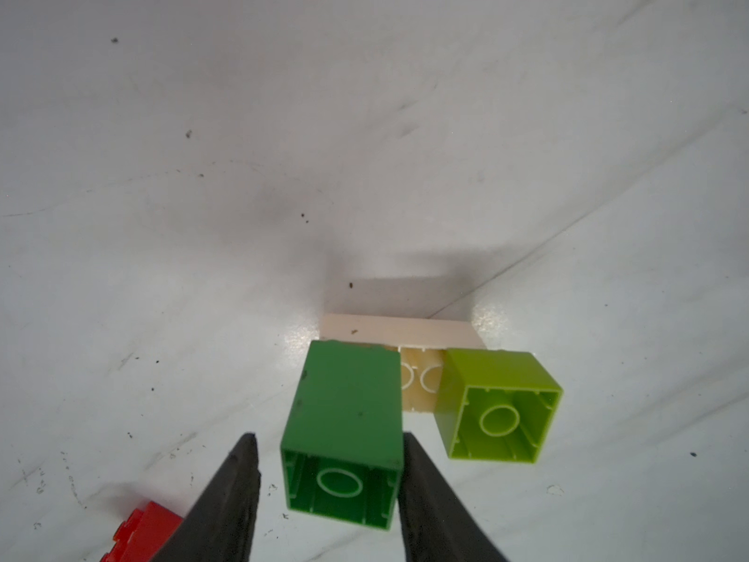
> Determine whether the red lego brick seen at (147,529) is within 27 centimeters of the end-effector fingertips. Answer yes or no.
Yes.
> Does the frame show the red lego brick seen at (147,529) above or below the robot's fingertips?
Below.
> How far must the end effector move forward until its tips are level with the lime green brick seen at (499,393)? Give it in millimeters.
~15 millimeters.
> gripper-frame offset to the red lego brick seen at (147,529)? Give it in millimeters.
Left: 104 millimeters / down: 115 millimeters / forward: 36 millimeters.
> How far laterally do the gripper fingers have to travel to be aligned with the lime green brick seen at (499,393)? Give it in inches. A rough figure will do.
Right: 2 inches.
